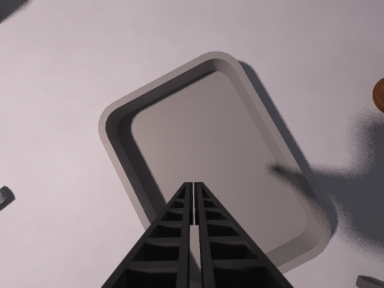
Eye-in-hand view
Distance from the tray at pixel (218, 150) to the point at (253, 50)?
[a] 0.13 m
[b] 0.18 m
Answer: a
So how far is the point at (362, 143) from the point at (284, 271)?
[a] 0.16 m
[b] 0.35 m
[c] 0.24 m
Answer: a
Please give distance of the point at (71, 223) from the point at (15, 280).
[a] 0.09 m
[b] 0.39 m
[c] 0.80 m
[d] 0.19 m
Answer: a
